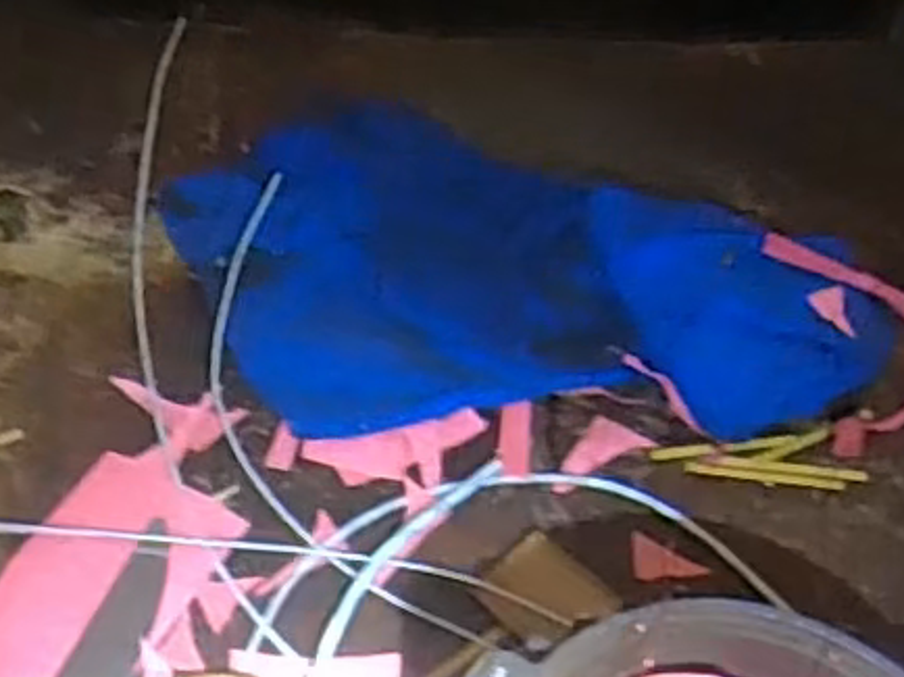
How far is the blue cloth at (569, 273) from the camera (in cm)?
61.7
